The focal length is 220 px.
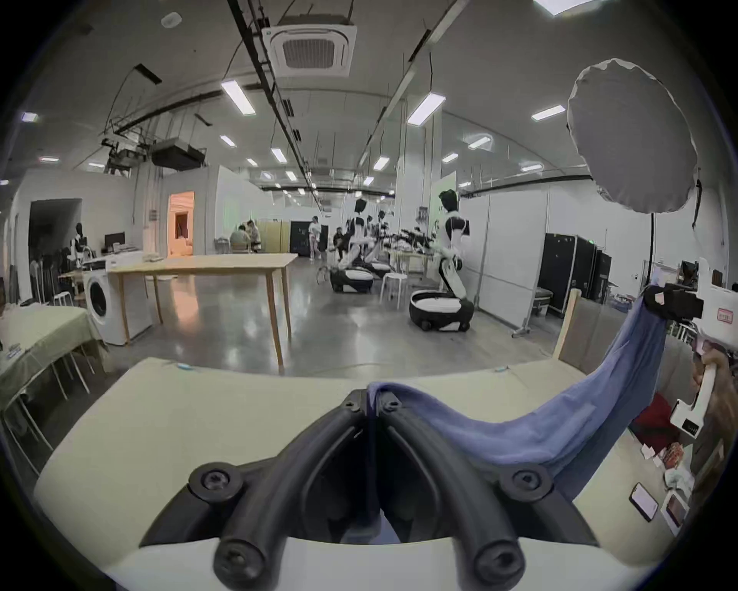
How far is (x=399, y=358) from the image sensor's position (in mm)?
1752

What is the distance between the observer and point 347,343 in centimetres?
196.2

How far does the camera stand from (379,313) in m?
2.768

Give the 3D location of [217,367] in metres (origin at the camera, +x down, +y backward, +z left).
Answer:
(0.545, -1.352, 1.159)

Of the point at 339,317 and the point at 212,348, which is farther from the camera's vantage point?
the point at 339,317

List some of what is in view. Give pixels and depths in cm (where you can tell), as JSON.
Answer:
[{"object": "washing machine", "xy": [103, 298]}, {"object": "long wooden table", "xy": [208, 264], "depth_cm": 129.0}]

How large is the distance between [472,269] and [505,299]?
83.5cm

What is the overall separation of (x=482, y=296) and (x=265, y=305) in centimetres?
312.3

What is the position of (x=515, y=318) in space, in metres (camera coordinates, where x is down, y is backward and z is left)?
(0.281, -2.366, -1.856)

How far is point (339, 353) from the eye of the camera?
5.827 ft

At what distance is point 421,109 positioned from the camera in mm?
2868

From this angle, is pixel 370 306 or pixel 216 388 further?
pixel 370 306

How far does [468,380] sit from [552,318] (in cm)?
363.4

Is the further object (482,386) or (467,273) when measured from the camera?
(467,273)

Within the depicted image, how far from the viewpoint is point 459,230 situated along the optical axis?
1984 mm

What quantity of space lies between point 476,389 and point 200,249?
7.174 m

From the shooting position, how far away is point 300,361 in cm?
160.6

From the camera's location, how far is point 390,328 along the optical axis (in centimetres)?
234.7
